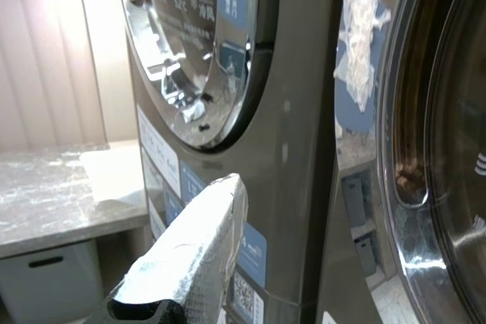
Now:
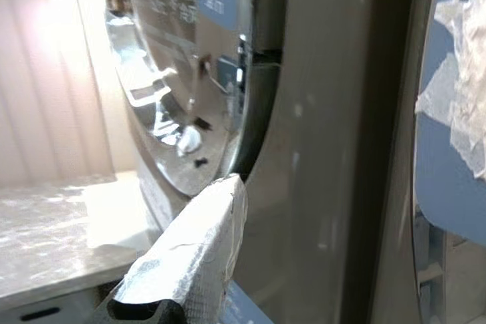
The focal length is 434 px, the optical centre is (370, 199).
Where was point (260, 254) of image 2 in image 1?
[254, 184]
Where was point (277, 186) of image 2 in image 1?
[268, 133]
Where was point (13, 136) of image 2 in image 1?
[16, 105]
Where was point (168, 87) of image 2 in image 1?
[178, 65]
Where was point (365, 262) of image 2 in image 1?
[325, 185]
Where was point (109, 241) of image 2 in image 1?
[108, 200]
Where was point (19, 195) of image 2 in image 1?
[21, 159]
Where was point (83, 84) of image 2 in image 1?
[81, 60]
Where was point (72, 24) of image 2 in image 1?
[74, 4]
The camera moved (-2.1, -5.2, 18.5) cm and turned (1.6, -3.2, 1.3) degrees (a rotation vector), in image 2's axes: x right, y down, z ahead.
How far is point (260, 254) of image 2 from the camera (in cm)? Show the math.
In image 1: (254, 184)
Lens distortion: small
With the camera's turn undone = (254, 184) rotated by (-1.6, 3.2, -1.3) degrees = (279, 199)
Shift in y = 199 - 254 = -55 px
Pixels from centre = 199 - 199 = 0 px
Depth = (focal length * move down - pixels from centre * move ahead) / shift = (434 * (-5.2) - 0 * 18.5) / (-55) = (-2256.8 - 0) / (-55) = -2256.8 / (-55) = 41.0 cm
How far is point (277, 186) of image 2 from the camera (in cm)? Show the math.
In image 1: (268, 133)
Lens distortion: small
With the camera's turn undone = (268, 133) rotated by (-1.6, 3.2, -1.3) degrees = (292, 148)
Shift in y = 148 - 186 = -38 px
Pixels from centre = 148 - 199 = -51 px
Depth = (focal length * move down - pixels from centre * move ahead) / shift = (434 * (-5.2) - (-51) * 18.5) / (-38) = (-2256.8 - (-943.5)) / (-38) = -1313.3 / (-38) = 34.6 cm
